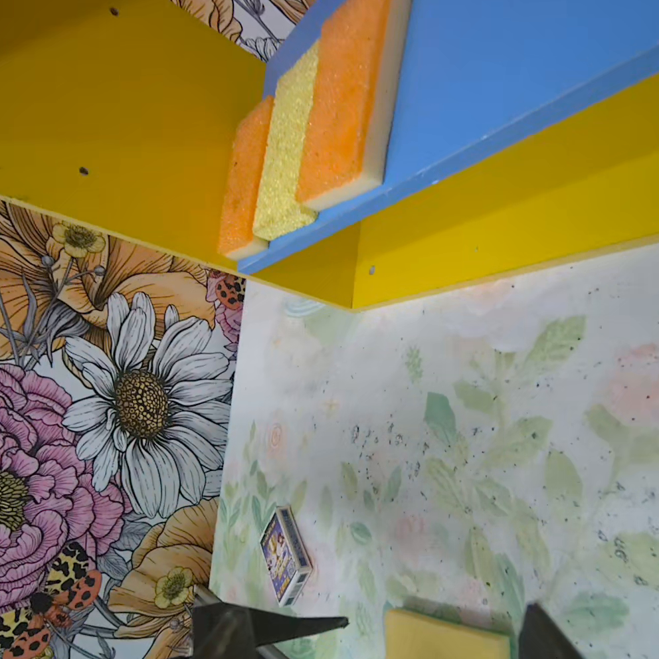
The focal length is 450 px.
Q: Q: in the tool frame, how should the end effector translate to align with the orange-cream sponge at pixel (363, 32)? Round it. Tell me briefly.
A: About 0.01 m to the left and 0.14 m up.
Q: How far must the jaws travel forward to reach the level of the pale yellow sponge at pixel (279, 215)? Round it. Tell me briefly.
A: Close to 0.27 m.
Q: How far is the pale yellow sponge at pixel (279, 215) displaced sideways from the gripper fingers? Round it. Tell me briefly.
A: Estimate: 0.07 m to the left.
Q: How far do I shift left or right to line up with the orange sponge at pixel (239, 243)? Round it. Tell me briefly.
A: Close to 0.12 m to the left.
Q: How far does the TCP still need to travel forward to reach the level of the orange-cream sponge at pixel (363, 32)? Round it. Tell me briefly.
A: 0.25 m.
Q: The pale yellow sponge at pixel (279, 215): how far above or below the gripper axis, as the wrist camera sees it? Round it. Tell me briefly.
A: 0.04 m up relative to the gripper axis.
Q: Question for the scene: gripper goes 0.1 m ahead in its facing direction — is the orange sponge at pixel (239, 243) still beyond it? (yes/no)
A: yes
